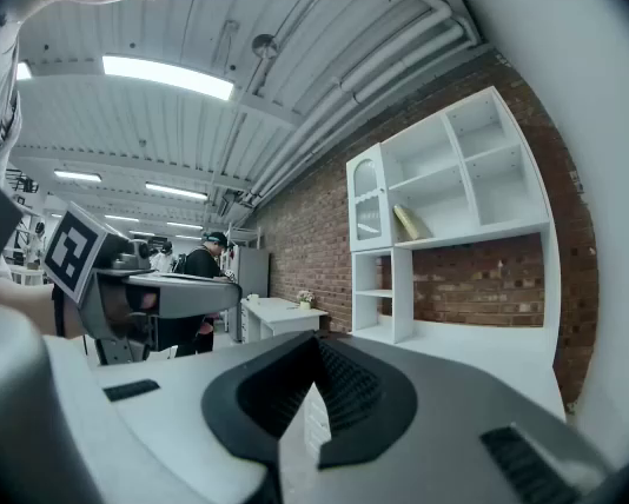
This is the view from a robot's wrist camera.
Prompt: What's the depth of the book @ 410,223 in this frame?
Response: About 82.4 cm from the camera.

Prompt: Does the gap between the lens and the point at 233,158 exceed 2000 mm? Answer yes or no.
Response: yes

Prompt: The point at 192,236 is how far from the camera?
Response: I'd estimate 465.1 cm.

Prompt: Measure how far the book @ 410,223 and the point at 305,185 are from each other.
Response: Approximately 173.4 cm.

